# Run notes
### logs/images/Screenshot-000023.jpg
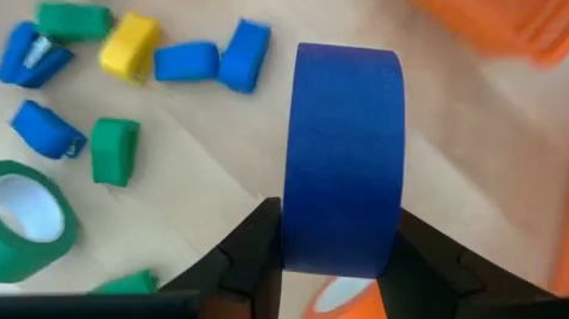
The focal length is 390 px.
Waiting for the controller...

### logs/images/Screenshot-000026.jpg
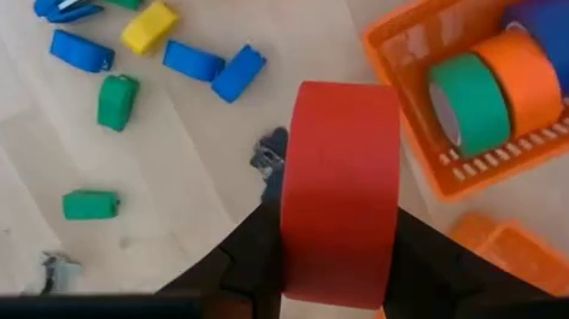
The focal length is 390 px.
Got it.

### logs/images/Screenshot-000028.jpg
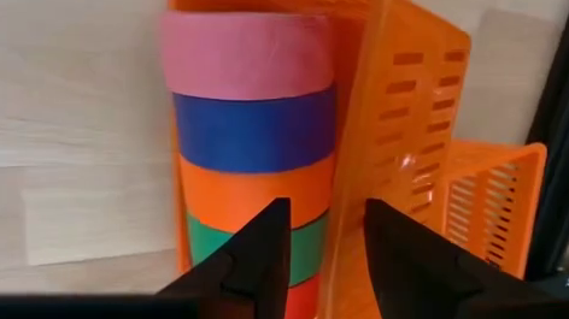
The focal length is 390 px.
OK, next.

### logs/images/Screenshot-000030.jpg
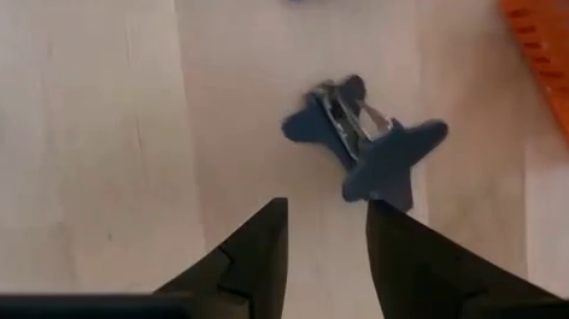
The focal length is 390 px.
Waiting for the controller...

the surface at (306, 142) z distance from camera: 15.1 cm.
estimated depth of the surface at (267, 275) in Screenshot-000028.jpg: 6.6 cm.
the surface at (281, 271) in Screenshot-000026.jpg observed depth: 8.8 cm.
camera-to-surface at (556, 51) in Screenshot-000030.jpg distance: 14.0 cm.
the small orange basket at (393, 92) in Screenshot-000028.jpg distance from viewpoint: 10.1 cm.
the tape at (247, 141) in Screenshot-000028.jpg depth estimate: 11.4 cm.
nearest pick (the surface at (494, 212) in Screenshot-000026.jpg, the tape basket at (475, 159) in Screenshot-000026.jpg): The tape basket at (475, 159) in Screenshot-000026.jpg.
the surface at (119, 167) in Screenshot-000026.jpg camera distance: 30.0 cm.
